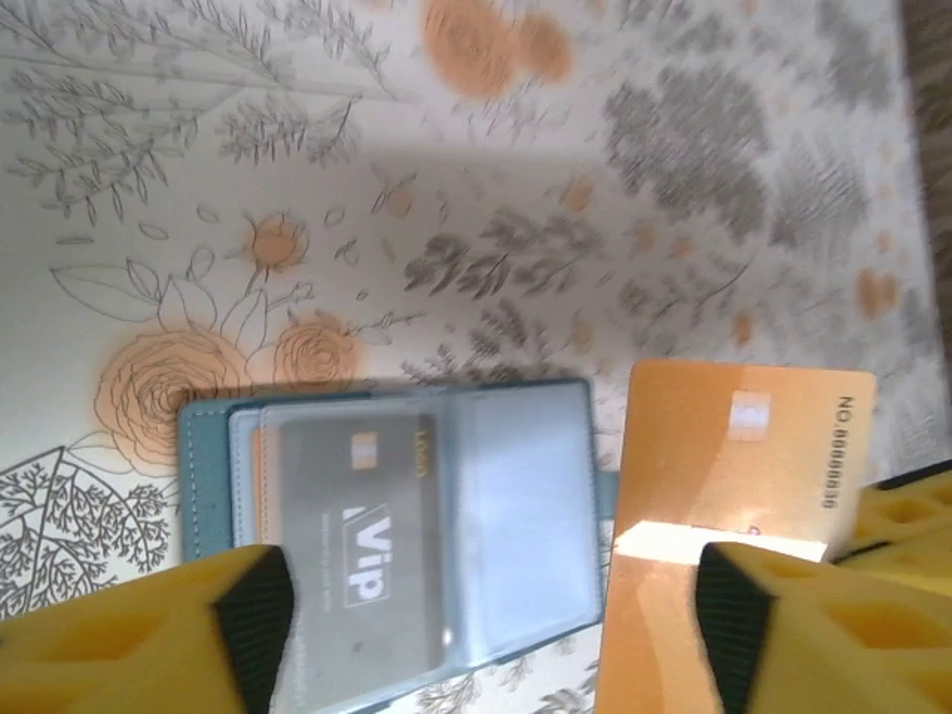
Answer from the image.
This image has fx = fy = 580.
If I rotate the picture 270 degrees clockwise, is the gripper below or above the orange card at (729, 476)? Answer: below
Is the orange card at (729, 476) inside a full-height crop that spans from the image's left edge to the gripper? Answer: no
